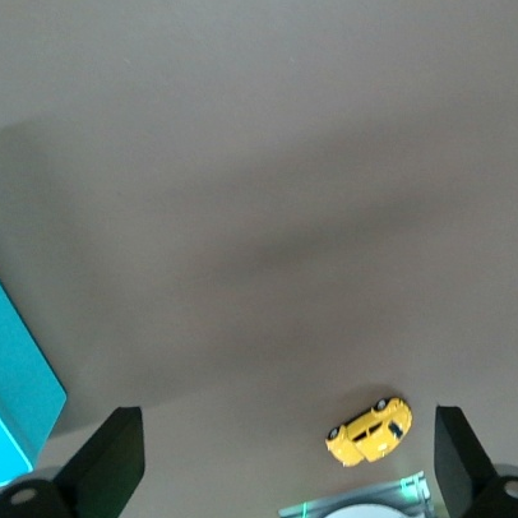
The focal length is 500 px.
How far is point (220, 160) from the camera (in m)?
0.481
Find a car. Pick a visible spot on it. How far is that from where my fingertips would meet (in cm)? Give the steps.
Where the fingertips would meet: pixel (290, 415), depth ≈ 16.4 cm
Car: pixel (369, 429), depth ≈ 56.4 cm
Forward = object depth - fingertip depth = 56.4 - 16.4 = 40.0 cm
Right of the fingertips ≈ 6.5 cm
Down from the fingertips ≈ 16.7 cm
Total distance = √(forward² + right² + down²) = √(40.0² + 6.5² + 16.7²) = 43.8 cm
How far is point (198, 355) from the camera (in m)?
0.554
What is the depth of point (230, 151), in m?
0.478
